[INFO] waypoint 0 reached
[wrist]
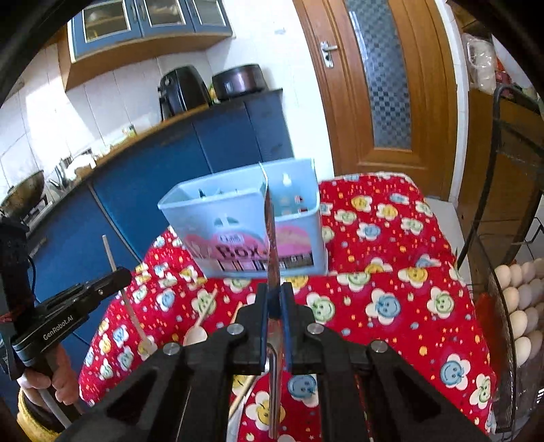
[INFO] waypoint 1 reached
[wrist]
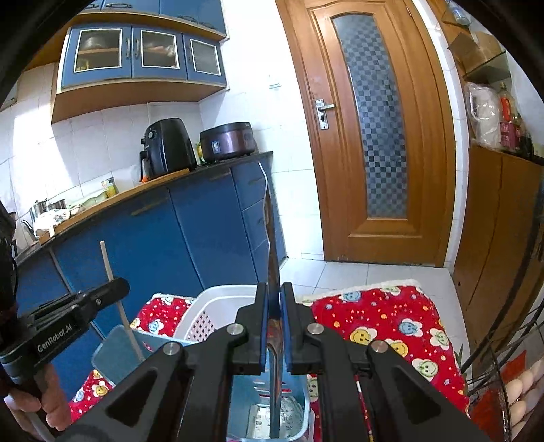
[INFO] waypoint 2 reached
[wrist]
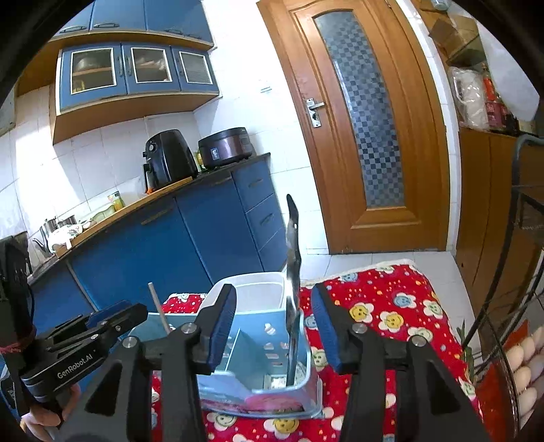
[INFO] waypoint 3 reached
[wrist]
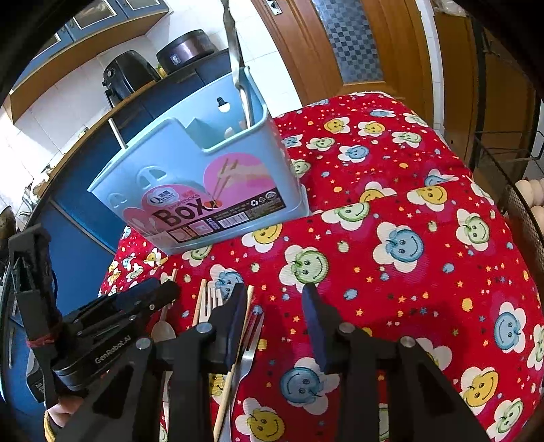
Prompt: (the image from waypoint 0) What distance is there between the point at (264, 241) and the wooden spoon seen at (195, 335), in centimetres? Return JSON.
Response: {"value_cm": 14.2}

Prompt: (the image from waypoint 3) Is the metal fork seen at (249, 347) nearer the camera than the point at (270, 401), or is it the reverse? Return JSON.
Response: {"value": "point at (270, 401)"}

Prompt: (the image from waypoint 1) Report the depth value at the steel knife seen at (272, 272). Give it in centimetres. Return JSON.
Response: {"value_cm": 11.9}

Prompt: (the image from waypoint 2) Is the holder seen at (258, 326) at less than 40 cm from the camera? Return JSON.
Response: {"value": true}

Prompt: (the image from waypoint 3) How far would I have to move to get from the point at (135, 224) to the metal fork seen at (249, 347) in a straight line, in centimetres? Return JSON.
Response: {"value_cm": 16.9}

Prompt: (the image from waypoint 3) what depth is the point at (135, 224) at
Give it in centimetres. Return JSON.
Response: {"value_cm": 18.9}

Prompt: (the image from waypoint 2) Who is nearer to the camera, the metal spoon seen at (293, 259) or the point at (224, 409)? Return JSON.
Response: {"value": "metal spoon seen at (293, 259)"}

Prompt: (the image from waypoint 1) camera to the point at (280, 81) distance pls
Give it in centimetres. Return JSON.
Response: {"value_cm": 101.3}

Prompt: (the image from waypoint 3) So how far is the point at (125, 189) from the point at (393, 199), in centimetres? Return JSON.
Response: {"value_cm": 22.7}

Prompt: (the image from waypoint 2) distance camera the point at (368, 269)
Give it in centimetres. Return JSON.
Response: {"value_cm": 36.0}

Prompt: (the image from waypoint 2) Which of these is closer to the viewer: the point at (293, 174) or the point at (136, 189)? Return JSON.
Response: {"value": "point at (136, 189)"}

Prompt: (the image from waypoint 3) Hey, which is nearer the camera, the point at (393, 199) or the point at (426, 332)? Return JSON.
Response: {"value": "point at (426, 332)"}

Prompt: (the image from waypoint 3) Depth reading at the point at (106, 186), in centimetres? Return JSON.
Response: {"value_cm": 14.4}

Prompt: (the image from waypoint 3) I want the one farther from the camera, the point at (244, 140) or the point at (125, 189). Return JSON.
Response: {"value": "point at (125, 189)"}

